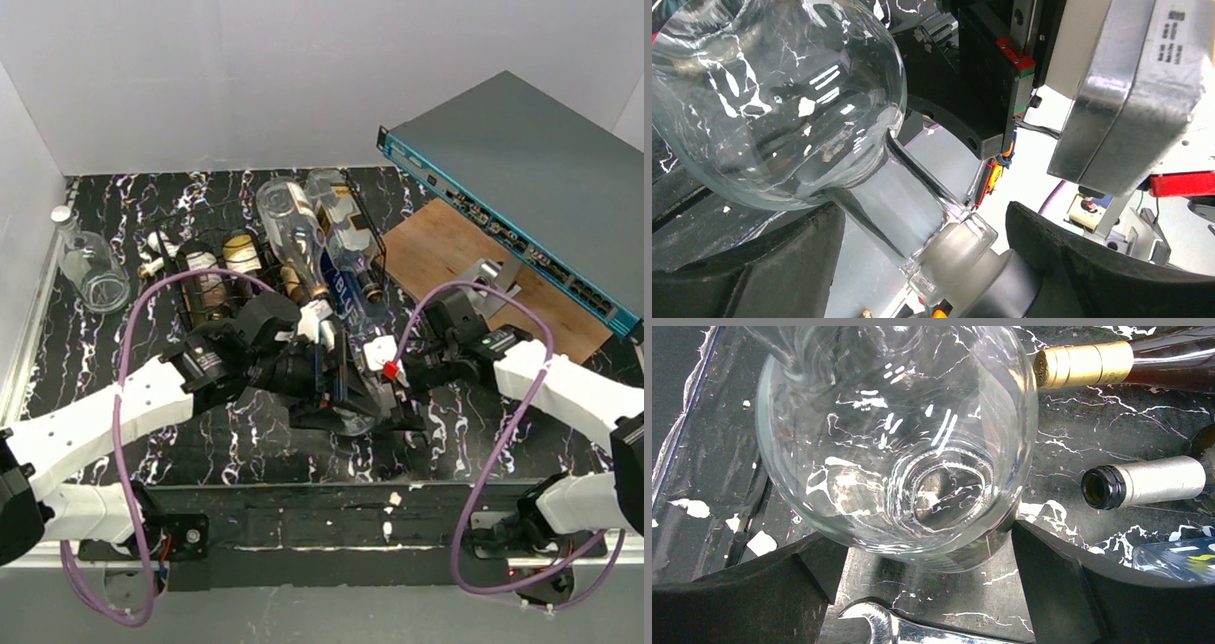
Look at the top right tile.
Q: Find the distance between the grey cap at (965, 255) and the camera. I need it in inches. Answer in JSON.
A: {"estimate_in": 4.1}
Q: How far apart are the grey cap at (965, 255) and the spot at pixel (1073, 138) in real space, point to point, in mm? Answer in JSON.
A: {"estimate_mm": 51}
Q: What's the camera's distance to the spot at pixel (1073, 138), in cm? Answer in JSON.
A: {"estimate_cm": 8.0}
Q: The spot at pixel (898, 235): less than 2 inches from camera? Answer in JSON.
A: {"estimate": false}
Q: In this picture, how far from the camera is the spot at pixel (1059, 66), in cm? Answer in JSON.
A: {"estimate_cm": 12.4}
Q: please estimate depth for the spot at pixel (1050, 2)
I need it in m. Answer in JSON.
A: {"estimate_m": 0.107}
